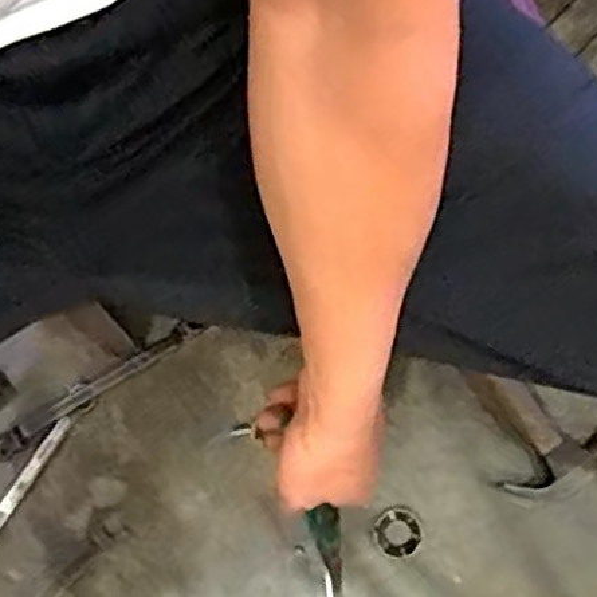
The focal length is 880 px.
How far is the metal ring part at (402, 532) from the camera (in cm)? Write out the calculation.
Edges: (397, 504), (397, 558)
True size ≈ 4.6 cm
Apparent size = 558 - 504 = 54 px
Distance = focal length × true size / apparent size = 880 × 4.6 / 54 = 75.0 cm
